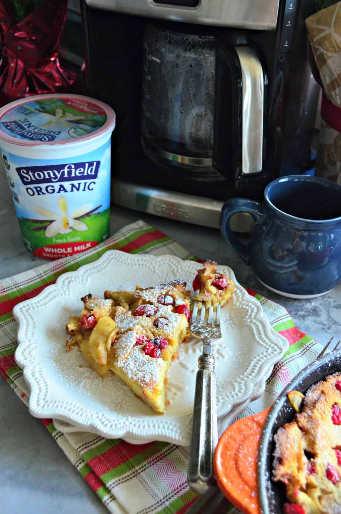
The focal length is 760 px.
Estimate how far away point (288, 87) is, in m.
0.739
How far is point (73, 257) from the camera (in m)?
0.826
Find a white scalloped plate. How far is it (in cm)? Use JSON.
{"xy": [110, 394], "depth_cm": 66.2}
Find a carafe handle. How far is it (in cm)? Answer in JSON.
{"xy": [239, 113], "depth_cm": 71.3}
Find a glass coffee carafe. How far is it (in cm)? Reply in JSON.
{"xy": [200, 101], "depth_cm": 77.0}
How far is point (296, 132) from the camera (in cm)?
78.2
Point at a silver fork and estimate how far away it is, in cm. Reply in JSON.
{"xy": [204, 403], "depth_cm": 61.8}
